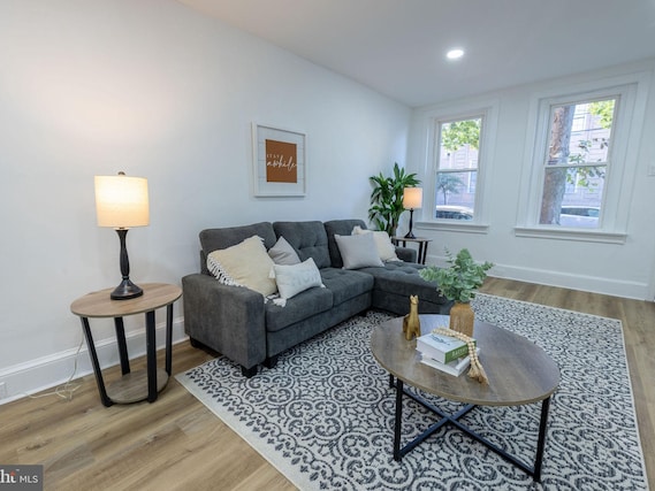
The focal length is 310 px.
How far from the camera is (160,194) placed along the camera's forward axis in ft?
7.67

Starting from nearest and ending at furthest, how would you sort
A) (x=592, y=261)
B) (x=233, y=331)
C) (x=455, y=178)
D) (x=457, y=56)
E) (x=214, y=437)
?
(x=214, y=437)
(x=233, y=331)
(x=457, y=56)
(x=592, y=261)
(x=455, y=178)

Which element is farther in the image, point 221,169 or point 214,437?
point 221,169

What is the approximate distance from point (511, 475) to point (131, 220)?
2.19m

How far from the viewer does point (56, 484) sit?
128cm

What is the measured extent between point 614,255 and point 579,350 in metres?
2.02

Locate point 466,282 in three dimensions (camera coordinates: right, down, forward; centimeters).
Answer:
(68, 18, 151)

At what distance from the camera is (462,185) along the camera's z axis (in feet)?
15.7

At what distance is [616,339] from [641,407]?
3.37ft

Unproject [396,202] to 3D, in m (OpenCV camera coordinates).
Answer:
(0.99, -0.61, 4.48)

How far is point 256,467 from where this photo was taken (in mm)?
1371

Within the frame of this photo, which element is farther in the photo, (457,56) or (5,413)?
(457,56)

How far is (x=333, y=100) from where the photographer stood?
11.8ft

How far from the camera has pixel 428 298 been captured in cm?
268

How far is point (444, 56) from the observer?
10.4ft

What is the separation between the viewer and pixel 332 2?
2.28 m

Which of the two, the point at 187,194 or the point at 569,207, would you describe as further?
the point at 569,207

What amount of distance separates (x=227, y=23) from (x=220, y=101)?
63cm

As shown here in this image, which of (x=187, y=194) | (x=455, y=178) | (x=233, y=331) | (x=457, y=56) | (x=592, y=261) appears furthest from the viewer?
(x=455, y=178)

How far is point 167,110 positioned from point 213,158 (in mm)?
461

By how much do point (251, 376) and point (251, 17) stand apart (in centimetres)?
270

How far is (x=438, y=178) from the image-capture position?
5.04 meters

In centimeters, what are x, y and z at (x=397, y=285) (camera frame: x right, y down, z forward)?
(63, 36, 281)
